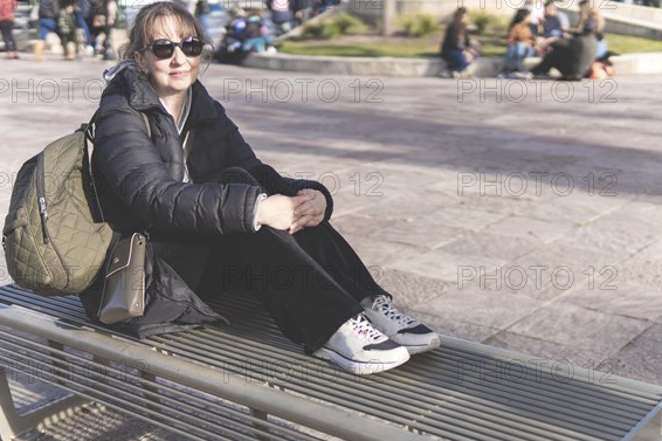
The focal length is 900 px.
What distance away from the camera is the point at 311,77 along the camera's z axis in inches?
656

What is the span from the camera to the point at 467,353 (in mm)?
2938

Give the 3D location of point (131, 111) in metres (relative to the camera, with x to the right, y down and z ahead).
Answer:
(-0.70, -0.38, 3.15)

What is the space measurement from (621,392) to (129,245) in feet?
5.41

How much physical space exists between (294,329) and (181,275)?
50cm

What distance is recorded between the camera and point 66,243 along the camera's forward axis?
306 centimetres

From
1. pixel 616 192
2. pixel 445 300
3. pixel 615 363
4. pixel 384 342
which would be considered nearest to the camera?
pixel 384 342

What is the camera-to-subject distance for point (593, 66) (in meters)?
15.4

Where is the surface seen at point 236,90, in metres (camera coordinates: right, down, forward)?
(-1.52, -2.09, 14.56)

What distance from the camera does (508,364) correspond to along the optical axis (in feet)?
9.28

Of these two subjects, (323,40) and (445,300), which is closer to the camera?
(445,300)

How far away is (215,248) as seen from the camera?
3289 millimetres

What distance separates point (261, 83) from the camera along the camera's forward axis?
15577mm

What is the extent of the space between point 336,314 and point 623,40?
57.9 ft

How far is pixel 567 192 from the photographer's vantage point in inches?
291

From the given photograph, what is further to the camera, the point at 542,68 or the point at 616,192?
the point at 542,68

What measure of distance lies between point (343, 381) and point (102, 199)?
111 centimetres

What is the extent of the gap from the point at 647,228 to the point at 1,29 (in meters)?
17.5

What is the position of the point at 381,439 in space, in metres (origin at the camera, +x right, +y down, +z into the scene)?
(0.13, 0.57, 2.34)

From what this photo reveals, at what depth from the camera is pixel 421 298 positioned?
499cm

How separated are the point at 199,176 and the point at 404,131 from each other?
7185mm

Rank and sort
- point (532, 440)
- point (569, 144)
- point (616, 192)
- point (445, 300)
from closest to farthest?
point (532, 440) < point (445, 300) < point (616, 192) < point (569, 144)

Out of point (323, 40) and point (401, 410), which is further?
point (323, 40)
